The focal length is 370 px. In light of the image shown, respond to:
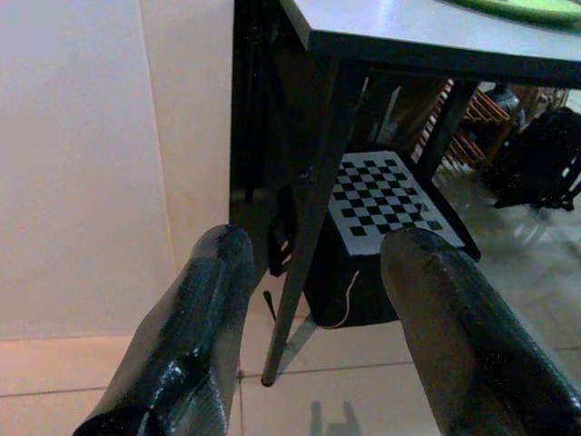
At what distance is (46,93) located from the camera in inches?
16.73

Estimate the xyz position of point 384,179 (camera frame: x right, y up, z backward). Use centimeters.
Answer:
(25.1, 9.3, -98.3)

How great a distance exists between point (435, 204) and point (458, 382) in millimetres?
922

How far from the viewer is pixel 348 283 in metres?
0.778

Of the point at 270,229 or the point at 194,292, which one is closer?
the point at 194,292

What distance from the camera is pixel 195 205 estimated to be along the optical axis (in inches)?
22.36

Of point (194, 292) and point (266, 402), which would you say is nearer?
point (194, 292)

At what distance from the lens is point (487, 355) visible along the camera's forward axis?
0.198ft

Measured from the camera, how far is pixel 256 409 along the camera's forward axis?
2.472 ft

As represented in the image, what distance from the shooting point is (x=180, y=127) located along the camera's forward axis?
0.471 metres

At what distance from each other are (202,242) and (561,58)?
0.331 m

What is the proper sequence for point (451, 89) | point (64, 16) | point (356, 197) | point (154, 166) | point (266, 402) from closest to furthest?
point (64, 16), point (154, 166), point (266, 402), point (356, 197), point (451, 89)

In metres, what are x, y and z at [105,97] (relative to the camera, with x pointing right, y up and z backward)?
(-0.221, 0.139, -0.438)

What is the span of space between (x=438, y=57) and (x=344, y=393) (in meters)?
0.731

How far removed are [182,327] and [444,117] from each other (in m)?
1.266

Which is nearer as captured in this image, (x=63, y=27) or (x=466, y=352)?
(x=466, y=352)

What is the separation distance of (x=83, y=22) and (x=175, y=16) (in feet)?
0.314

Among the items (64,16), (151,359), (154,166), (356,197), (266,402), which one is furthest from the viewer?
(356,197)

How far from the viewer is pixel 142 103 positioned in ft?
1.470

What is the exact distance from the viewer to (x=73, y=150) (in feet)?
1.575

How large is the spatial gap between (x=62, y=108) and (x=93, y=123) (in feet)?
0.117

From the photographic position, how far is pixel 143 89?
1.431 feet

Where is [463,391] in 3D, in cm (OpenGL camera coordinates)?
(3.1, -3.2, -6.6)
